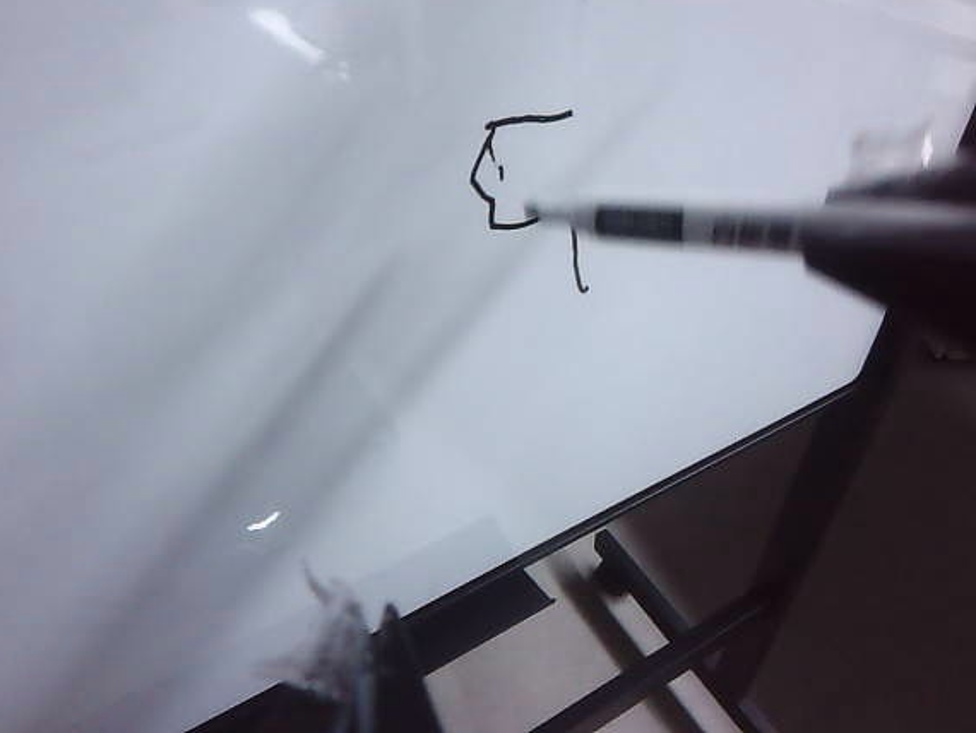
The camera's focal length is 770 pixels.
The forward distance from the fingertips along the gripper's axis to the whiteboard near (206, 297) is 7.0 inches.
Lining my fingers up with the whiteboard near (206, 297) takes a sideways move of 3.0 inches left.
